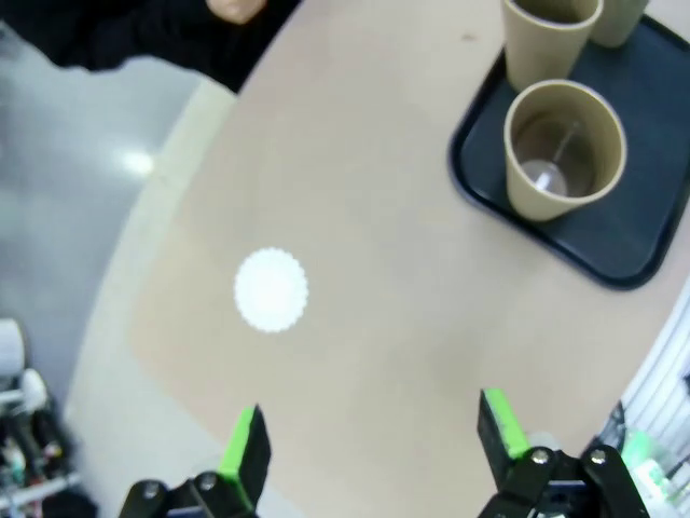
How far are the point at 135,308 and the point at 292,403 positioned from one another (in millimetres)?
292

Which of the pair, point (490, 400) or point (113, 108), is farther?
point (113, 108)

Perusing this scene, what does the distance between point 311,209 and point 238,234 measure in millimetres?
103

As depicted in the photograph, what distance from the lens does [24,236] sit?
2.026 metres

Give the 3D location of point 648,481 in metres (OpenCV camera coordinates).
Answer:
(0.424, 0.303, 0.364)

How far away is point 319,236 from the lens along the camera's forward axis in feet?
1.465

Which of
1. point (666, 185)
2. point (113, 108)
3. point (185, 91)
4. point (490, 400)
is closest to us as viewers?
point (490, 400)

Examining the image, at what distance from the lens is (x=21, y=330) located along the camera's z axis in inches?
80.73

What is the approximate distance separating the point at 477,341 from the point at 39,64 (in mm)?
3411

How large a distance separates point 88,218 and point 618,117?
7.261 feet

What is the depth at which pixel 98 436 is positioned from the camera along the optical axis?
178.9cm

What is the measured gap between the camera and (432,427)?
0.401 meters

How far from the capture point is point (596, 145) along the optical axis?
0.262 meters

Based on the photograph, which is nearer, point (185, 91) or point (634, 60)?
point (634, 60)

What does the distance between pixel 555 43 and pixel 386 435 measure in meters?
0.424

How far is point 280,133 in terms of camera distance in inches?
18.35

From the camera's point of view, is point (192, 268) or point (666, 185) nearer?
point (666, 185)

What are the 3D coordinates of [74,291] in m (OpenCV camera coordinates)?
(-1.517, 0.150, 1.837)

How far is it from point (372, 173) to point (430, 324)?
6.95 inches

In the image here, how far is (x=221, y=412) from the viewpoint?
1.604 feet

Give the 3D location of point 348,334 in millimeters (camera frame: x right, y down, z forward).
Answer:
(4, 77, 433)

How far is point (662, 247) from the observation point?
1.029 feet

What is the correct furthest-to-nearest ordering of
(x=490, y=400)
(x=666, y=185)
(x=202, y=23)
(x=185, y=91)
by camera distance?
(x=185, y=91) → (x=202, y=23) → (x=666, y=185) → (x=490, y=400)
